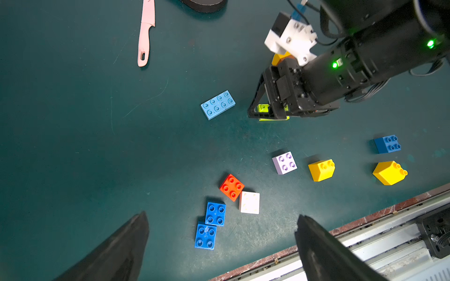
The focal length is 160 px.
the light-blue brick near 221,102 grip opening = 1.3 in.
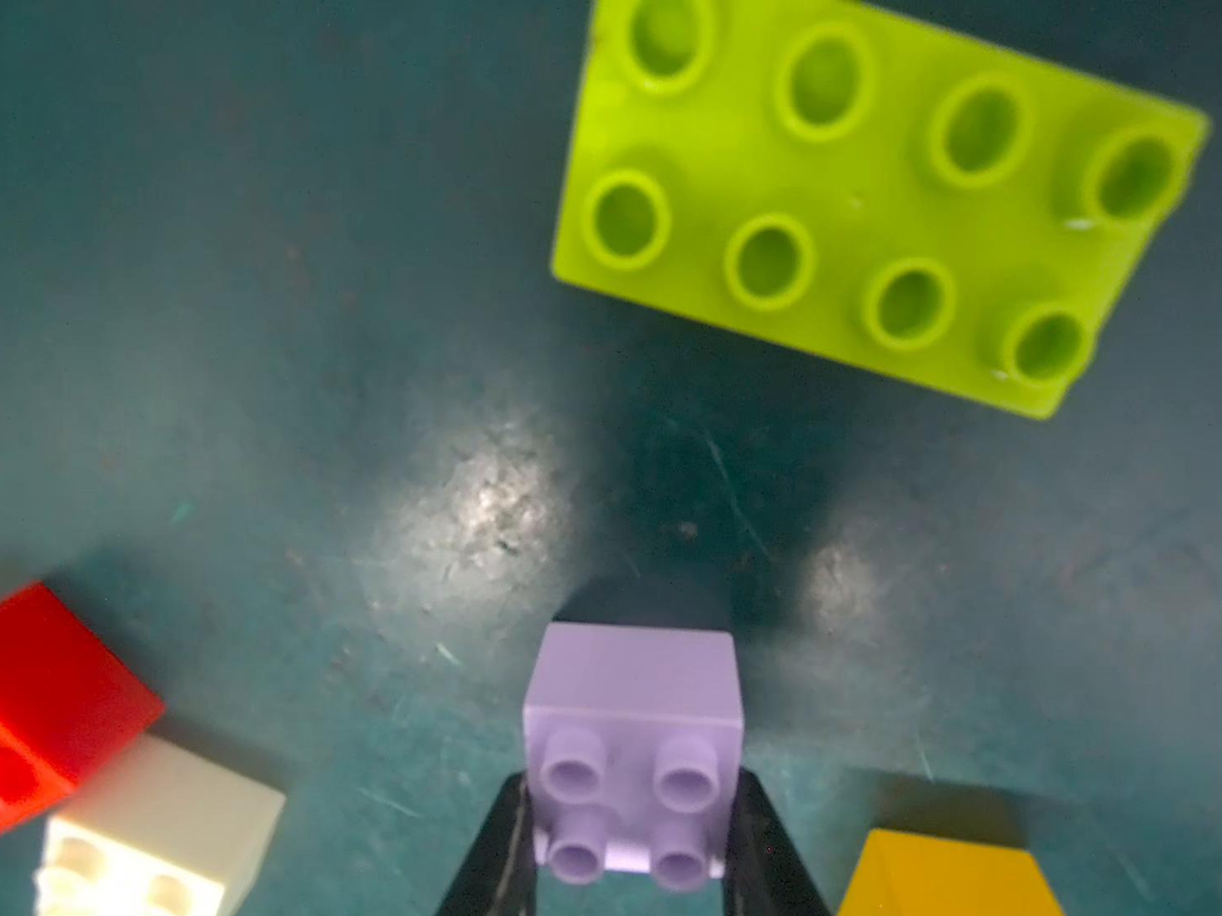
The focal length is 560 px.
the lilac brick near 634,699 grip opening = 1.2 in.
